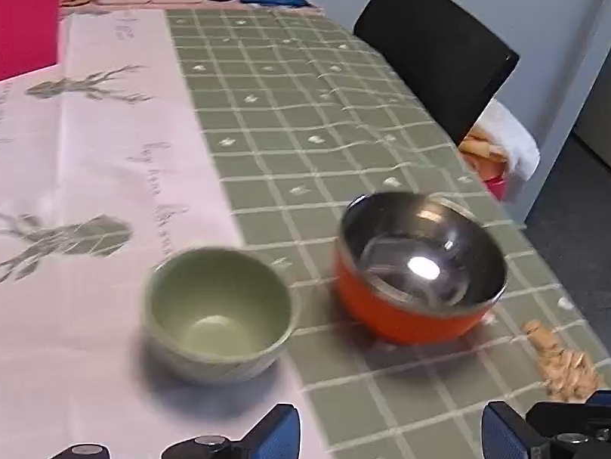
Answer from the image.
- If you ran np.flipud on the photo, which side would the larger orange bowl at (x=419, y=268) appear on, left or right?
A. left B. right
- B.
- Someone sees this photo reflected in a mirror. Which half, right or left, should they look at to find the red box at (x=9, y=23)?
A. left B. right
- B.
